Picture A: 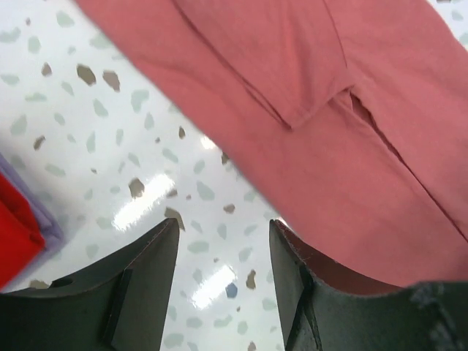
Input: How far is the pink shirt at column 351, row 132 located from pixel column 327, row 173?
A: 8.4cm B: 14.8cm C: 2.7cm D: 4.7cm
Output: D
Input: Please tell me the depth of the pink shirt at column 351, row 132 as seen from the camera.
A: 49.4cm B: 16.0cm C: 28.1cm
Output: C
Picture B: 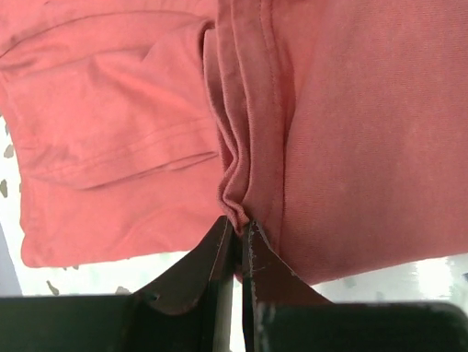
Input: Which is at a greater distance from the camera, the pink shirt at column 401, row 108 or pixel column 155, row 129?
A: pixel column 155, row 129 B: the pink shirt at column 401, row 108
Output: A
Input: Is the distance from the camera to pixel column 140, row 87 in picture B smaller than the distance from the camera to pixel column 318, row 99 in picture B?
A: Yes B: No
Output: B
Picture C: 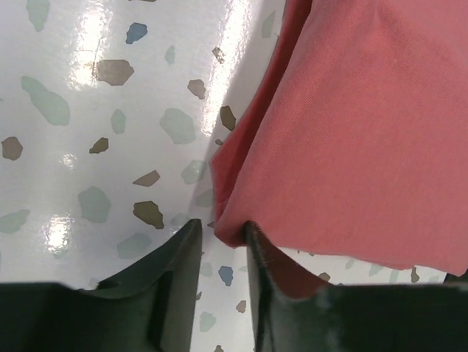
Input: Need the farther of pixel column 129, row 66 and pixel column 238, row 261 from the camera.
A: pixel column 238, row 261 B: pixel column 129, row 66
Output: A
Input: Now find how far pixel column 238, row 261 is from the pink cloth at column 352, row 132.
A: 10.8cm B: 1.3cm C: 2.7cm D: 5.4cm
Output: A
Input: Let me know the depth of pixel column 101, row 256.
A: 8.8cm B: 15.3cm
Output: B
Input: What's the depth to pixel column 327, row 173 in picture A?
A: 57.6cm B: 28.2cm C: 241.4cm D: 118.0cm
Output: B
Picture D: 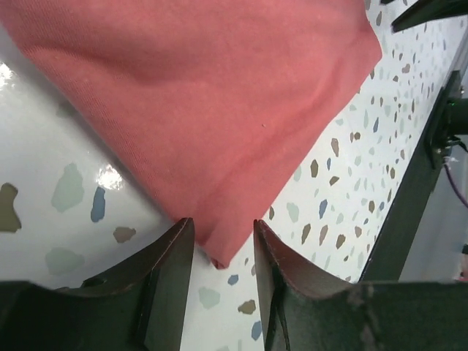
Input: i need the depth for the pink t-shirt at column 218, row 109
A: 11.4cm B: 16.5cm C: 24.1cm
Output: B
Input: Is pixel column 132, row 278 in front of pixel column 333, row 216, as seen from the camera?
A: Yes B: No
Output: A
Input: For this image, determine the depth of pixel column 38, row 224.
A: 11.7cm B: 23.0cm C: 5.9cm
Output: A
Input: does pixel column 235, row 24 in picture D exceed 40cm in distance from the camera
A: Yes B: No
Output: B
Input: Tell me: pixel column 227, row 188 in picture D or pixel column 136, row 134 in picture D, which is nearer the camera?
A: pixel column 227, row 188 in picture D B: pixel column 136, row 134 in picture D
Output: B
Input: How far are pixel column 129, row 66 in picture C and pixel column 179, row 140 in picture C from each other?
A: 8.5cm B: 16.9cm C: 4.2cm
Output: C
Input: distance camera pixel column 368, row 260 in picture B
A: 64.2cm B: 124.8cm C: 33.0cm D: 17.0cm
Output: D
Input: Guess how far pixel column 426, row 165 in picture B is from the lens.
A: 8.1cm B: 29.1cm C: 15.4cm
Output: C
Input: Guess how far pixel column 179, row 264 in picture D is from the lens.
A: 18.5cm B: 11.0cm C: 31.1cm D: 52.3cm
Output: B
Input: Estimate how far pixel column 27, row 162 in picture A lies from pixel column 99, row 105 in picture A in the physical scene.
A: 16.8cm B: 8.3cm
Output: B
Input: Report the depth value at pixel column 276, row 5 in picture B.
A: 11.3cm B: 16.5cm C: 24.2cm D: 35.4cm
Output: B
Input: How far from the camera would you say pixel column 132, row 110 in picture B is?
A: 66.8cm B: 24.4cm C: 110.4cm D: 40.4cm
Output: B
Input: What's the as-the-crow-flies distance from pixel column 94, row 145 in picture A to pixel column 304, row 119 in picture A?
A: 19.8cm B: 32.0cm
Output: A
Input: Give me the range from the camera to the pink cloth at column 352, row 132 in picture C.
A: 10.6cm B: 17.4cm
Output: B
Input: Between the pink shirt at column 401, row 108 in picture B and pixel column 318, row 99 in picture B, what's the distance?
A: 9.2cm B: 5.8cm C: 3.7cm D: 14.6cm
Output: C
